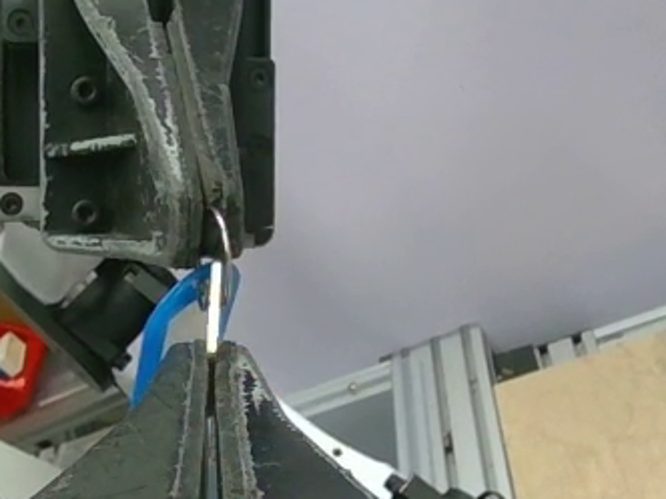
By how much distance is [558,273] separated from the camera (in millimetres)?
801

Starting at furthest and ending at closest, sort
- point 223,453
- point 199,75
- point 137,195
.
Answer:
point 137,195 > point 199,75 > point 223,453

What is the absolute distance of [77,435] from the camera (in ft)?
3.438

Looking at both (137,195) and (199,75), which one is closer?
(199,75)

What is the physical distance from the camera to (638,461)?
2.145 ft

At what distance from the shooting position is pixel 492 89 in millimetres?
708

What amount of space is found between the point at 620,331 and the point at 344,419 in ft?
0.842

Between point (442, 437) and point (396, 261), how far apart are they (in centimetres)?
16.1

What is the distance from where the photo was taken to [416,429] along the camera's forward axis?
0.771m

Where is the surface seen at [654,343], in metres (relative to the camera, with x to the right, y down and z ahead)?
(0.253, 0.076, 0.731)

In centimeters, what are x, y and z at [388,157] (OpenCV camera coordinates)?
(4.4, -7.7, 74.5)

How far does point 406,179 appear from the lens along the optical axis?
75.6 cm

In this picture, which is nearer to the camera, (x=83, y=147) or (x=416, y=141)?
(x=83, y=147)

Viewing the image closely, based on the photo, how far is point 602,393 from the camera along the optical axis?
0.714 meters

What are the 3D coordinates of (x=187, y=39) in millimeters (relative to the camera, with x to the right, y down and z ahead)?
(-31, -44, 182)

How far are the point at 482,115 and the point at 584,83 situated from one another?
79mm

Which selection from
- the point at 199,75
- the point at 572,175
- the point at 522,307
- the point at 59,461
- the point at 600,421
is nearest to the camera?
the point at 199,75

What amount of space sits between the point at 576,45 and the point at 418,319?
11.35 inches

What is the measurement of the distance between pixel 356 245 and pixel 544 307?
0.598 feet

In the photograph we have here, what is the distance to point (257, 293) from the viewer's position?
83.3 centimetres

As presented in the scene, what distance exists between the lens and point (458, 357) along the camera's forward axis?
81.2 centimetres

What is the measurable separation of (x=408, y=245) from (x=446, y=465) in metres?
0.194

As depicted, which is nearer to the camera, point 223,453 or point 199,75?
point 223,453
